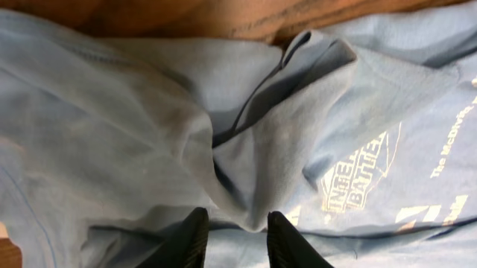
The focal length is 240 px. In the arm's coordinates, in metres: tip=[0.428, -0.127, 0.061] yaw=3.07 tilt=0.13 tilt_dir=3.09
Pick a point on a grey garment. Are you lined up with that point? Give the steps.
Grey garment: at (116, 112)
Going straight down, the gripper lands at: (225, 149)
Gap right in the picture ≈ -0.058 m
Gap up in the picture ≈ 0.025 m
Picture right, in the arm's axes = (cos(yaw), sin(yaw)) = (cos(3.07), sin(3.07)) = (-0.997, 0.072)
Picture up, in the arm's axes = (-sin(yaw), cos(yaw)) = (-0.072, -0.997)
Move = gap right * picture right + gap up * picture up = -0.058 * (-0.997, 0.072) + 0.025 * (-0.072, -0.997) = (0.056, -0.029) m
Target = tip + move = (0.428, -0.127) + (0.056, -0.029) = (0.484, -0.156) m
Length of the move = sqrt(0.056^2 + (-0.029)^2) = 0.063 m
Lined up (within 0.02 m)? 0.063 >= 0.02, so no
